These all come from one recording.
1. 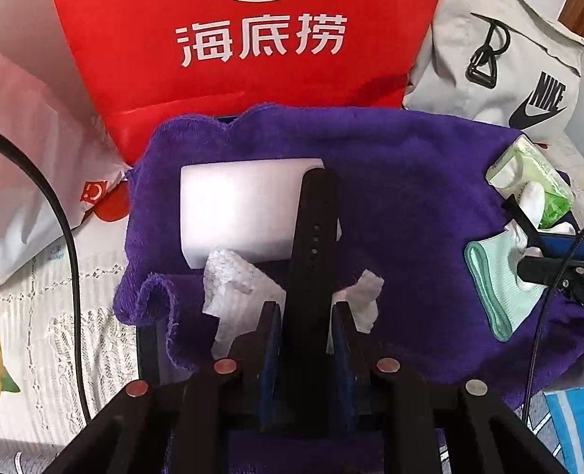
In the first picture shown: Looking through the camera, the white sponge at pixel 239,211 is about fourteen centimetres away.
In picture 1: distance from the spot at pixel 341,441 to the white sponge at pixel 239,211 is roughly eleven centimetres
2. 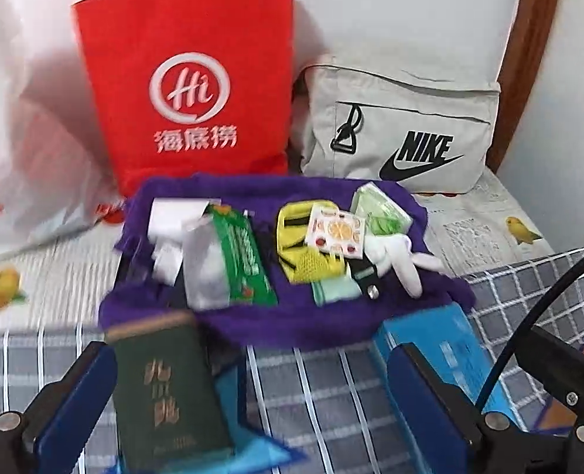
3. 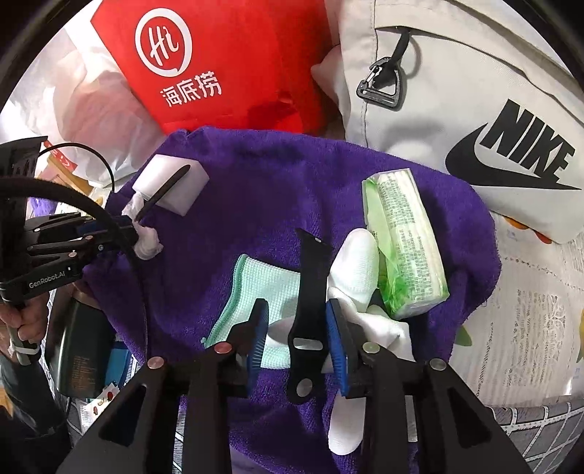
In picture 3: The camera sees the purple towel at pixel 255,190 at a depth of nineteen centimetres.
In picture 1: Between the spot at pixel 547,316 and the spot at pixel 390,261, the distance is fourteen centimetres.
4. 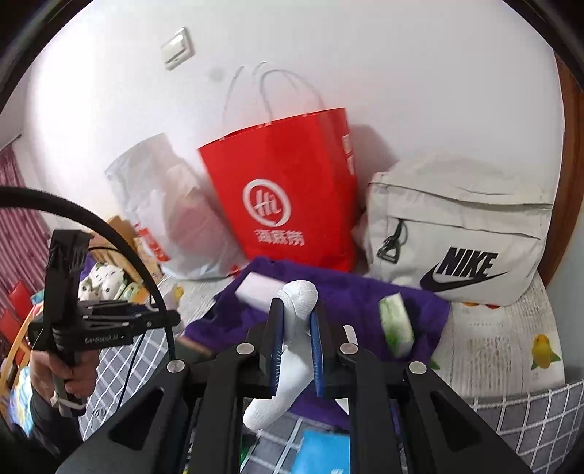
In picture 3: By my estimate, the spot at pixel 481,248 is ten centimetres from the camera.
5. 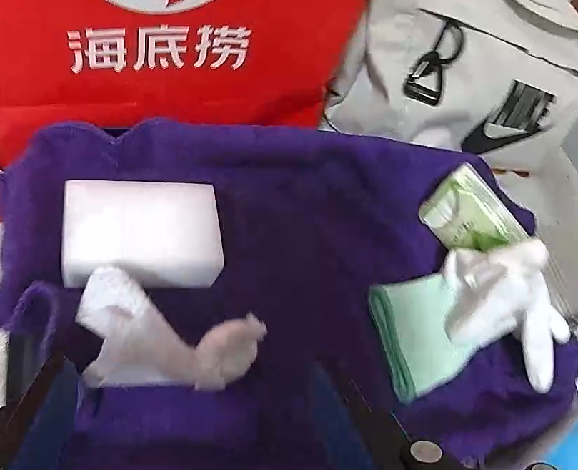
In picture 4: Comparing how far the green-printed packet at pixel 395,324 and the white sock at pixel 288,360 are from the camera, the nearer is the white sock.
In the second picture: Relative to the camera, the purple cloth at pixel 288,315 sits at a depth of thirty-two centimetres.
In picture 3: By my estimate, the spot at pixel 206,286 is sixteen centimetres from the camera.
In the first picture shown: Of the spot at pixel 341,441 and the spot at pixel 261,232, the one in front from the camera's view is the spot at pixel 341,441.
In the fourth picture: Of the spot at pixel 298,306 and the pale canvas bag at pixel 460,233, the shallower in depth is the spot at pixel 298,306.
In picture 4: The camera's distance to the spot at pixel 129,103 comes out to forty-one centimetres.
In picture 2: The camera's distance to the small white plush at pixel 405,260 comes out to thirty-six centimetres.
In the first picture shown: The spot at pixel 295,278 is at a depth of thirteen centimetres.
